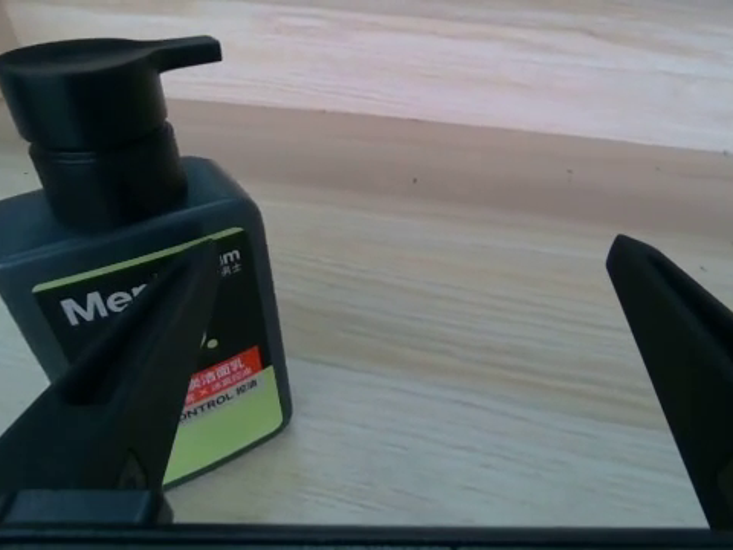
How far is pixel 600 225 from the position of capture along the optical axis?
30.6 centimetres

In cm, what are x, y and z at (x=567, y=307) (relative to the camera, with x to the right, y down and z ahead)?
(10.1, 1.7, 24.9)

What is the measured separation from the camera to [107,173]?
0.384 feet

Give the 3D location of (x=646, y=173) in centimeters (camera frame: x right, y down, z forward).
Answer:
(20.2, -7.3, 35.6)

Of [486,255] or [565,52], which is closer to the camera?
[486,255]

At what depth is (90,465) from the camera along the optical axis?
70mm

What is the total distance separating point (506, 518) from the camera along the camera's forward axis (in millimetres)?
169

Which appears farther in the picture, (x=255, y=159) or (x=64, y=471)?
(x=255, y=159)

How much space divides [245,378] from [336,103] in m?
0.34

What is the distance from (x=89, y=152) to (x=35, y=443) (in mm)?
69

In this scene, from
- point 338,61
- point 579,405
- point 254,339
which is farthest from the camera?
point 338,61

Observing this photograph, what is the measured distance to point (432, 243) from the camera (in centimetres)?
29.5

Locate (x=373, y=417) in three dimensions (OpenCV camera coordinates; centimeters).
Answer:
(0.3, 5.8, 20.2)

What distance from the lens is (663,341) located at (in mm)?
97

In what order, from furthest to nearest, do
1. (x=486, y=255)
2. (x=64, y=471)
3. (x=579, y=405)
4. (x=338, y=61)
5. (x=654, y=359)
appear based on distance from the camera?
(x=338, y=61)
(x=486, y=255)
(x=579, y=405)
(x=654, y=359)
(x=64, y=471)

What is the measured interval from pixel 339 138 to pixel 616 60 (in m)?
0.22

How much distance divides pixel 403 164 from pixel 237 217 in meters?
0.25

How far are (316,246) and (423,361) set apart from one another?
0.10 meters

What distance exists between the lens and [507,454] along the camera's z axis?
7.38 inches

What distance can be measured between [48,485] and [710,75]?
1.435 feet

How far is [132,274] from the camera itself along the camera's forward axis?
12.8 centimetres

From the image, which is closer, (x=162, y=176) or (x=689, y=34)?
(x=162, y=176)

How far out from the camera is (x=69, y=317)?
0.13 m
